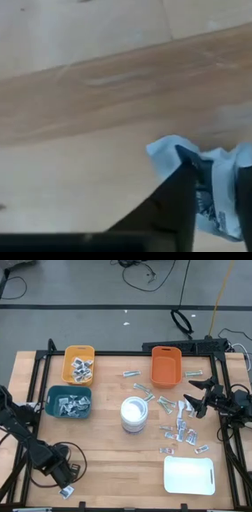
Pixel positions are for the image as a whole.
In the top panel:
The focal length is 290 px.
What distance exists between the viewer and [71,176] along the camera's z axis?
116 mm

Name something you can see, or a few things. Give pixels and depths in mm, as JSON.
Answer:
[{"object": "packet", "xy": [210, 184], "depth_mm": 90}]

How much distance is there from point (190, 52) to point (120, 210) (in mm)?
70

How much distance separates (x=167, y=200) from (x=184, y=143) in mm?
29

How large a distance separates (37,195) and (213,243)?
75 mm

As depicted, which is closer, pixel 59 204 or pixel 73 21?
pixel 73 21

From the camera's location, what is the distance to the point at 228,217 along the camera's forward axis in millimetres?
91

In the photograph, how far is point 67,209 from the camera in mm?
125

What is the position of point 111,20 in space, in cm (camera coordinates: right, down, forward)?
(-0.4, -2.9, 8.0)

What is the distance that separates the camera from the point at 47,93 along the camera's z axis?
9.6 cm

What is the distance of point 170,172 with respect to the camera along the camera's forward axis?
0.335ft

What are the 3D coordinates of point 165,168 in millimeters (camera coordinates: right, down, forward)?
(14, 15, 102)

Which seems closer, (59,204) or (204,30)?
(204,30)

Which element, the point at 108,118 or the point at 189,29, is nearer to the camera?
the point at 189,29

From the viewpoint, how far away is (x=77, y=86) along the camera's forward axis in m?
0.094

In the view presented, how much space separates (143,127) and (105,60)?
26mm

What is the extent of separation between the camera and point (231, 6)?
0.074 m

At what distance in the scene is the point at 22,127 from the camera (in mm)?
106
